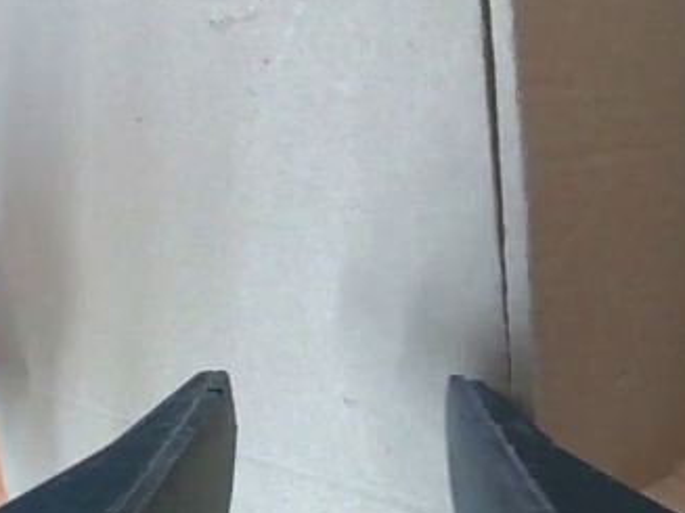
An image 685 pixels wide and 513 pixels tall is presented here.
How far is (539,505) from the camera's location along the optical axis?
8.9 centimetres

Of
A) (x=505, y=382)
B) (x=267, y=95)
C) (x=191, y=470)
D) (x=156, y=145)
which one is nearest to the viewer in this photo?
(x=191, y=470)

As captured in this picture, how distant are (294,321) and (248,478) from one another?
0.043 meters

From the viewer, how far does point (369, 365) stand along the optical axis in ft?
0.556

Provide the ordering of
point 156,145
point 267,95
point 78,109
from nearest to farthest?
1. point 267,95
2. point 156,145
3. point 78,109

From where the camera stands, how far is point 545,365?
143 millimetres

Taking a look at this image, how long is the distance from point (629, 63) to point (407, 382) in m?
0.068

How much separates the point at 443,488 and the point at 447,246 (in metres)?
0.044

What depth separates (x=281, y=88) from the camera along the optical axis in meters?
0.179

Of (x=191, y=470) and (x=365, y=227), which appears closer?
(x=191, y=470)

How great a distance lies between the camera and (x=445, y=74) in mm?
146

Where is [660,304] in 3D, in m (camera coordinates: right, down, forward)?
(0.059, 0.009, 0.165)

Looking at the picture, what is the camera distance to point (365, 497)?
0.175m

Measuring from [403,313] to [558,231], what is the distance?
3.2 centimetres

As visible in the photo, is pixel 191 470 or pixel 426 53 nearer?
pixel 191 470

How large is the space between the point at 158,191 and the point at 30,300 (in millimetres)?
97

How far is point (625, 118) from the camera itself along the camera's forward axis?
0.156 meters

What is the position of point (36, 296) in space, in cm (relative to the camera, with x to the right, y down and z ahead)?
(-9.7, 1.3, 28.7)

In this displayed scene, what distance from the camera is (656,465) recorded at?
165 mm

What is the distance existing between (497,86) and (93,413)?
0.577 feet

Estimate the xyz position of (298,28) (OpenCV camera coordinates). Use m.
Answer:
(-0.008, -0.043, 0.173)

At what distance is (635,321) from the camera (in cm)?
15.9

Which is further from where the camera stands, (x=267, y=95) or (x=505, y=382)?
(x=267, y=95)
